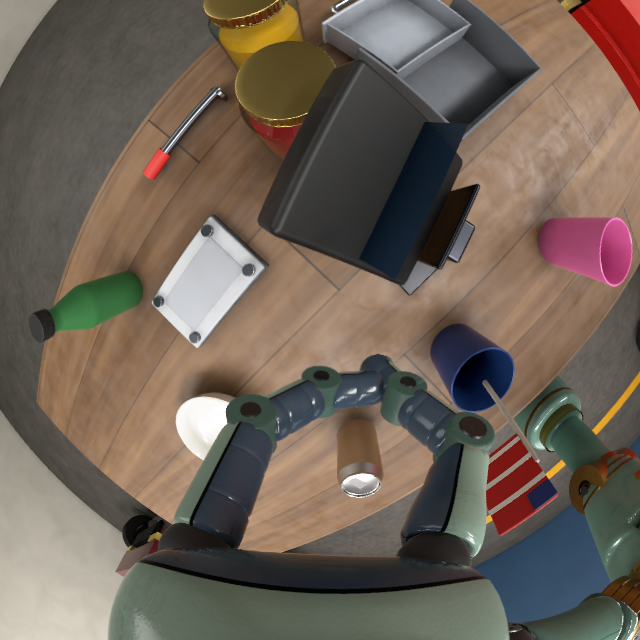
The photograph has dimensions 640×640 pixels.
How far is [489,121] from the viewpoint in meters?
0.28

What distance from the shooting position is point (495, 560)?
6.838 ft

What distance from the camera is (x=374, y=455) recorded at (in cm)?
34.3

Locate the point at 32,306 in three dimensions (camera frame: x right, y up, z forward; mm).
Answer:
(-2221, 104, 1383)

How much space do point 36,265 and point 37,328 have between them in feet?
6.83

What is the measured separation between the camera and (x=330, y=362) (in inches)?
15.65

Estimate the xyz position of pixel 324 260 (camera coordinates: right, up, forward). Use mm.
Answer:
(6, 75, 354)

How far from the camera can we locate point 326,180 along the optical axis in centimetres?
13.0

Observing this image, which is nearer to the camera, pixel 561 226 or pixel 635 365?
pixel 561 226

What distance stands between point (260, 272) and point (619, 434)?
11.616ft

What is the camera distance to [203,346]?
0.40 meters

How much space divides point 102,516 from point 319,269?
170.33 inches

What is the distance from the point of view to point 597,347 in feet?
4.17

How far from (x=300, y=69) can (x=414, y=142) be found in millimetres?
123

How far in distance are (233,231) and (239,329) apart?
13.6cm

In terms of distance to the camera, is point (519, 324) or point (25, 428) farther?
point (25, 428)

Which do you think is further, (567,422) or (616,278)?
(567,422)

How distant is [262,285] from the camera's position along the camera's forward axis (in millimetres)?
368

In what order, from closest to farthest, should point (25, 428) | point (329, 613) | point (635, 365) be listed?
point (329, 613)
point (635, 365)
point (25, 428)

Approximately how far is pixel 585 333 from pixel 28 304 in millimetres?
2966

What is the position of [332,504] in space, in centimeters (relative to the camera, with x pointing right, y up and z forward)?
(2.6, -38.2, 50.2)

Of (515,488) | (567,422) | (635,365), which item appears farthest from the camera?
(635,365)

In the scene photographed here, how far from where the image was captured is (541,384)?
397mm
